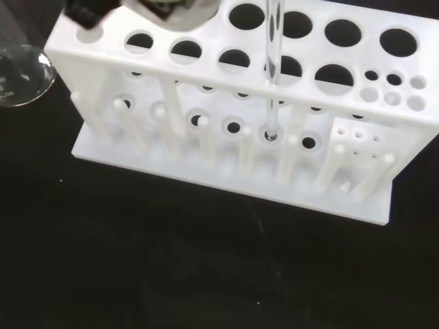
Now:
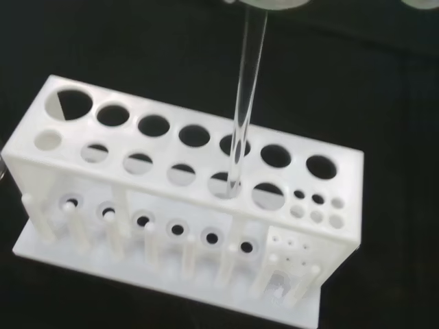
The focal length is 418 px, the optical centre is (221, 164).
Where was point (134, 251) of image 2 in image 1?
[190, 151]
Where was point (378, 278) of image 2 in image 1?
out of view
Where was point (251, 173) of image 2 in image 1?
[313, 55]
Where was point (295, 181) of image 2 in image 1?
[367, 60]
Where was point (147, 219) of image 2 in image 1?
[201, 116]
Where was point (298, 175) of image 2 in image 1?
[370, 53]
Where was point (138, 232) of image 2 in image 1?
[192, 131]
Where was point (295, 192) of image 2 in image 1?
[367, 73]
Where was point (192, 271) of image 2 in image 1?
[251, 168]
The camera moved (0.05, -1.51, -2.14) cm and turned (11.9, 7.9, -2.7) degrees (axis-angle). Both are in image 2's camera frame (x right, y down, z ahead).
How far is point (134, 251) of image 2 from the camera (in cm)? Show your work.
In image 1: (190, 151)
Lens distortion: small
Without the rotation = (190, 151) rotated by (-11.9, -7.9, 2.7) degrees = (129, 236)
Disparity in y = 236 - 251 = -15 px
Pixels from centre = 236 - 164 = 72 px
Depth = (focal length * move down - pixels from centre * move ahead) / disparity = (418 * (-1.51) - 72 * (-2.14)) / (-15) = (-631.18 - (-154.08)) / (-15) = -477.1 / (-15) = 31.8 cm
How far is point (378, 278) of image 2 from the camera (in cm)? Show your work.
In image 1: out of view, so can't triangulate
Depth by eye ~ 33.7 cm
